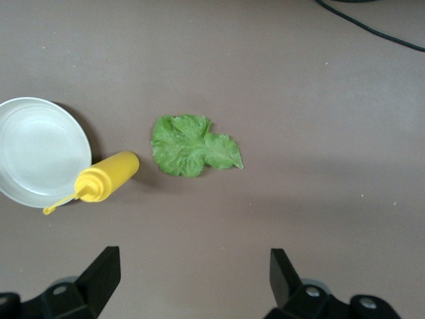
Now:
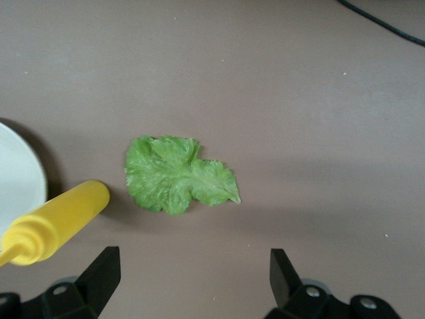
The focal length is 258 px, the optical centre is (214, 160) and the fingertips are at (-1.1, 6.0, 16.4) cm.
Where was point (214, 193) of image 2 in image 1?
[222, 160]
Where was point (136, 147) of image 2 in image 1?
[161, 124]
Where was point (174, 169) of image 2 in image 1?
[190, 141]
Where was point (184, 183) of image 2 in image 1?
[198, 152]
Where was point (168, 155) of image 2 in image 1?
[186, 129]
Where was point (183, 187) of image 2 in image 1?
[198, 155]
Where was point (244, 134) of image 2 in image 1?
[245, 113]
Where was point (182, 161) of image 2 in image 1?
[197, 135]
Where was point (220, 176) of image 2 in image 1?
[227, 147]
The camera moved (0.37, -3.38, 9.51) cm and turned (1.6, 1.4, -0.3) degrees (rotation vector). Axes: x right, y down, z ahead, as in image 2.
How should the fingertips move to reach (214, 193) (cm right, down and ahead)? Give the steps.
Same point in image 1: (222, 160)
Lens distortion: small
Without the rotation = (222, 160) rotated by (-1.6, -1.4, 0.3) degrees = (216, 167)
Shift in y = 167 - 193 = -26 px
Pixels from centre = 167 - 160 = 7 px
Depth = (focal length × move down - pixels from centre × move ahead) / shift = (258 × (-3.38) - 7 × 9.51) / (-26) = (-872.04 - 66.57) / (-26) = -938.61 / (-26) = 36.1 cm
Right of the camera = (x - centre x) × depth / focal length = (214 - 214) × 36.1 / 258 = 0.0 cm
Down from the camera = (y - centre y) × depth / focal length = (193 - 160) × 36.1 / 258 = 4.6 cm
From the fingertips = (right, down, depth) - fingertips = (0.0, 4.6, 36.1) - (-1.1, 6.0, 16.4) = (1.1, -1.4, 19.7) cm
Would closing now pinch that exact spot? no
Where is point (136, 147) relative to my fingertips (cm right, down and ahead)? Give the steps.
Same point in image 1: (161, 124)
Lens distortion: small
Without the rotation = (161, 124) rotated by (-1.6, -1.4, 0.3) degrees = (155, 131)
Shift in x = 155 - 136 = 19 px
Pixels from centre = 155 - 214 = -59 px
Depth = (focal length × move right - pixels from centre × move ahead) / shift = (258 × 0.37 - (-59) × 9.51) / 19 = (95.46 - (-561.09)) / 19 = 656.55 / 19 = 34.6 cm
Right of the camera = (x - centre x) × depth / focal length = (136 - 214) × 34.6 / 258 = -10.5 cm
Down from the camera = (y - centre y) × depth / focal length = (147 - 160) × 34.6 / 258 = -1.7 cm
From the fingertips = (right, down, depth) - fingertips = (-10.5, -1.7, 34.6) - (-1.1, 6.0, 16.4) = (-9.4, -7.7, 18.2) cm
Would closing now pinch that exact spot? no
